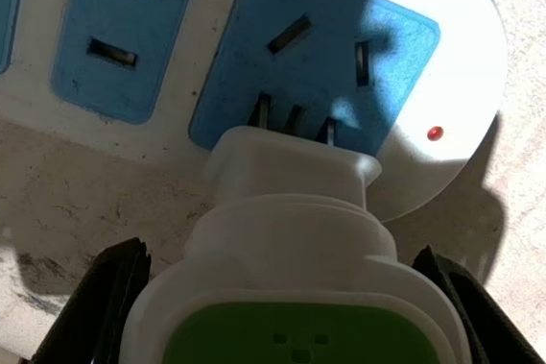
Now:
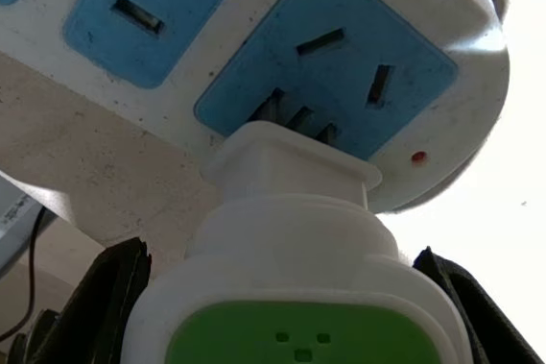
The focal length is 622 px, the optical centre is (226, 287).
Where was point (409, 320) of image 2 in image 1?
on the gripper
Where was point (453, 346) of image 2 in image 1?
on the gripper
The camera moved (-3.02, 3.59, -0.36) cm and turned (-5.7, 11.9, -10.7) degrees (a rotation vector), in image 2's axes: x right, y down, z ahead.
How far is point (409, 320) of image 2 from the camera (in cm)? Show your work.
Same point in image 1: it moves with the camera, so can't triangulate
Depth ~ 8.4 cm
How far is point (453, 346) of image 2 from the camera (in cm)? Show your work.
Same point in image 1: it moves with the camera, so can't triangulate
Depth ~ 8.6 cm
